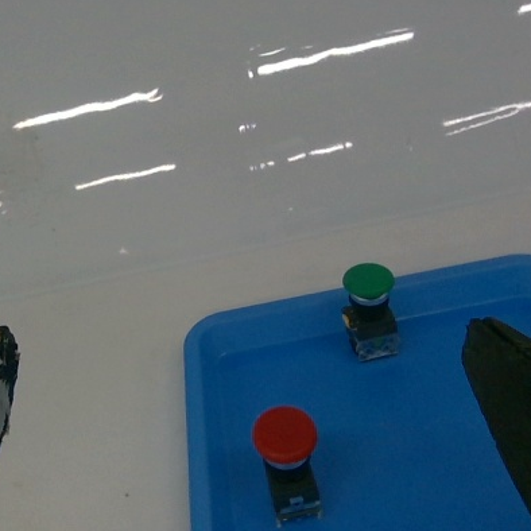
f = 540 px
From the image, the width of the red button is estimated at 4 centimetres.
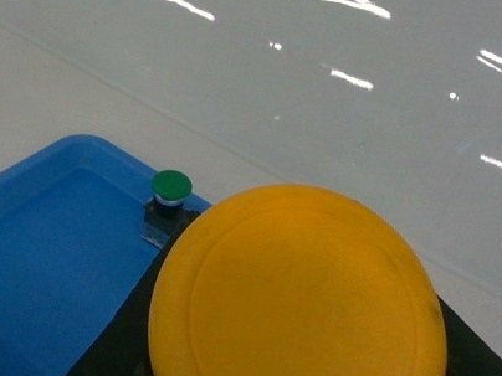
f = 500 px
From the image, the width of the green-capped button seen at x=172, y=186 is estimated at 4 centimetres.
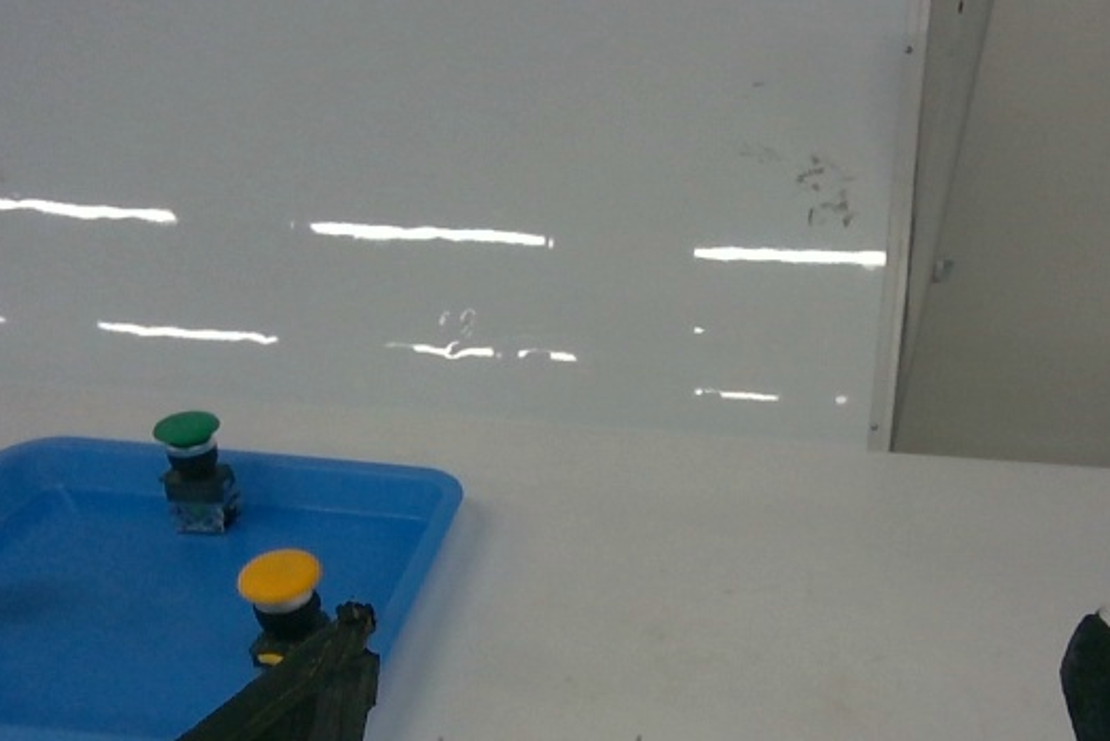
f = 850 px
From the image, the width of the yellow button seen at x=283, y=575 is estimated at 4 centimetres.
